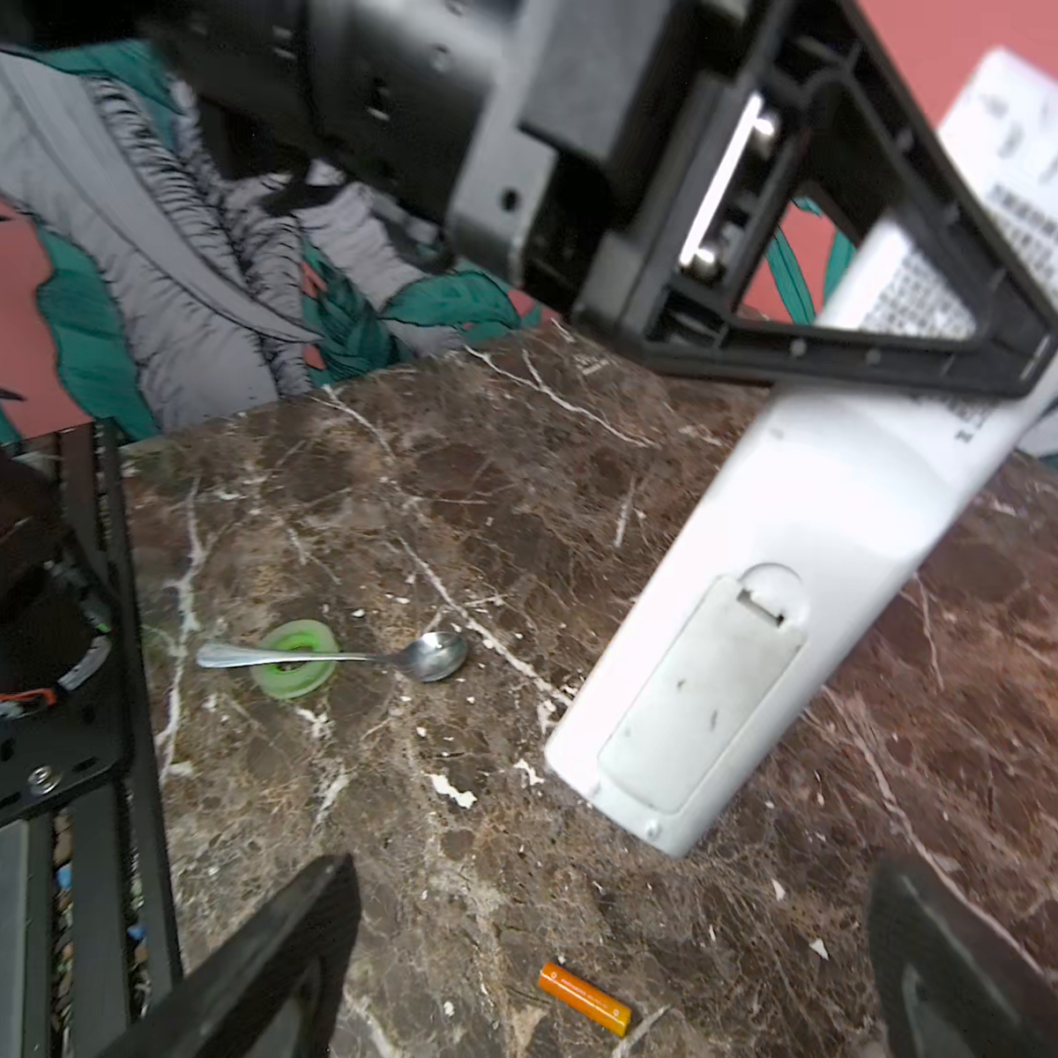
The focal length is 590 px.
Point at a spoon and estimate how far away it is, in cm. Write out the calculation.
Position in the image: (435, 655)
Edges: (196, 657), (465, 657)
Size in pixels = 465 - 196 = 269 px
True size ≈ 16.7 cm
Distance = focal length × true size / size in pixels = 590 × 16.7 / 269 = 36.6 cm
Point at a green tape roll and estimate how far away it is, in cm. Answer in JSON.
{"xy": [306, 637], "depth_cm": 39.9}
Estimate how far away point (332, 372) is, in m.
0.70
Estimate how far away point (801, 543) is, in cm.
13.4
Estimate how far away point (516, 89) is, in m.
0.09
